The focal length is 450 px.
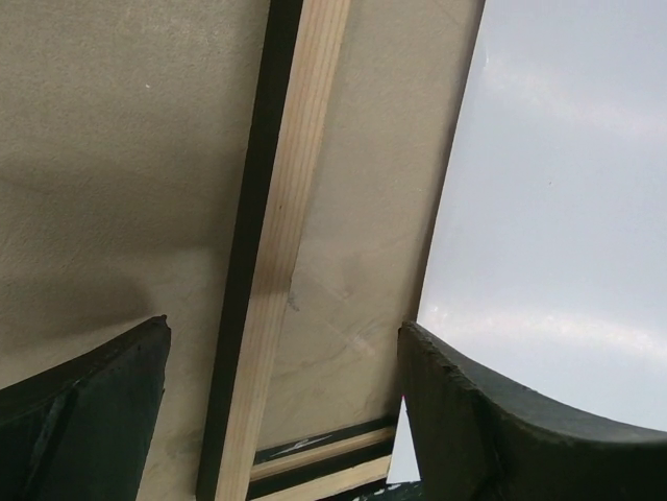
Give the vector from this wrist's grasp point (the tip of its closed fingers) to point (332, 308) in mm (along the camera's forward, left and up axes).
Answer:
(50, -16, 0)

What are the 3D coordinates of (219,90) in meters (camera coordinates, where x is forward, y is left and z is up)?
(0.132, 0.034, 0.048)

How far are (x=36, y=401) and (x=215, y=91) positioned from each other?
0.094m

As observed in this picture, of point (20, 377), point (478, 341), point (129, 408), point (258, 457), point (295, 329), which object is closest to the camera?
point (129, 408)

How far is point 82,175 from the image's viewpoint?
0.401ft

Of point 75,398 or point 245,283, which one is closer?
point 75,398

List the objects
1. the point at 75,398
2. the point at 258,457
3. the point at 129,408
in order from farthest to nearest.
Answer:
the point at 258,457, the point at 129,408, the point at 75,398

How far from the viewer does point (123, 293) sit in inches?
5.65

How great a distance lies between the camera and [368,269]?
19.8cm

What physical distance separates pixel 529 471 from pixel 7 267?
137 millimetres

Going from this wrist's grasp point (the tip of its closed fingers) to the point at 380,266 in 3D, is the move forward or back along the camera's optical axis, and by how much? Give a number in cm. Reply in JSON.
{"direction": "forward", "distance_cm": 5.4}

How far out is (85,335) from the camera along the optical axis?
0.143 m

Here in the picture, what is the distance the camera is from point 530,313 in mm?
257

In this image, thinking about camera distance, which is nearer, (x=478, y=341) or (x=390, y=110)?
(x=390, y=110)

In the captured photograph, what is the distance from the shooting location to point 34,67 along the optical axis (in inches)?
4.19

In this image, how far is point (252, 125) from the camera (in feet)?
0.465

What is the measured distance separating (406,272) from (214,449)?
0.114m

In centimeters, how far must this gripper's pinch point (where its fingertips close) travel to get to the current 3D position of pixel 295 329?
4.4

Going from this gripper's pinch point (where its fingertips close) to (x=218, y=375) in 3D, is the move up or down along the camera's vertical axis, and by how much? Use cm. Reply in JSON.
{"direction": "down", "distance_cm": 2.3}

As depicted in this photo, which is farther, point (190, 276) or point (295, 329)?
point (295, 329)

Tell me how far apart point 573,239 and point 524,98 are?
0.093 meters

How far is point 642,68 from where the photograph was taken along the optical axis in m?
0.225

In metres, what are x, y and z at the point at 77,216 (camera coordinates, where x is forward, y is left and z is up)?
(0.126, 0.075, 0.010)

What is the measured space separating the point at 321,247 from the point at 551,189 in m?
0.128

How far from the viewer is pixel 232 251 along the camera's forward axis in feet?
0.515

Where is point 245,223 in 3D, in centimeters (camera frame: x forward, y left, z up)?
(15.0, 3.0, 0.9)
